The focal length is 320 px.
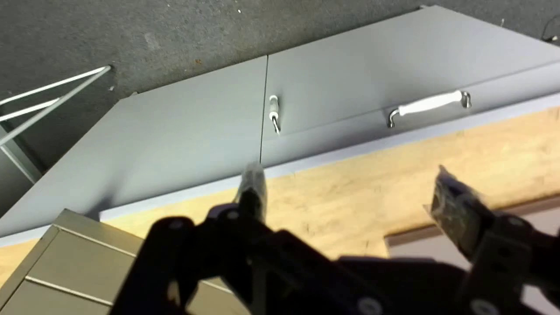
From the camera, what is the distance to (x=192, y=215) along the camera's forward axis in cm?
53.2

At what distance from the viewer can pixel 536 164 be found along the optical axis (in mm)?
486

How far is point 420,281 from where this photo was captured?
0.09 meters

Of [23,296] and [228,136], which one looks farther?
[228,136]

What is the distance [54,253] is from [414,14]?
1157 mm

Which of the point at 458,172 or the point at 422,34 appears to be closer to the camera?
the point at 458,172

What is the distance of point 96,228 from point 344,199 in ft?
1.34

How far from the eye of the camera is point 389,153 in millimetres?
467

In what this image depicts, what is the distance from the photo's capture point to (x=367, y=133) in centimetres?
53.6

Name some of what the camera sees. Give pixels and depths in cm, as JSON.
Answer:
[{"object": "cabinet", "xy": [88, 258], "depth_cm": 48.4}]

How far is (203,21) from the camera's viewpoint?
3.964 feet

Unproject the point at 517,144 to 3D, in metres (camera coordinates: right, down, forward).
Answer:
(0.342, -0.019, 0.468)

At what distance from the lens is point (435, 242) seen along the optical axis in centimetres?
50.5

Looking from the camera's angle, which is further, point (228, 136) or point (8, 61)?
point (8, 61)

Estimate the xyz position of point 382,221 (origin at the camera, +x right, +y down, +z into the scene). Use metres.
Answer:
(0.162, 0.105, 0.526)

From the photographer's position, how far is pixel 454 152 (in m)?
0.47

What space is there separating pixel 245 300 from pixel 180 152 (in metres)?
0.65

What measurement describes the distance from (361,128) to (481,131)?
17.7 centimetres
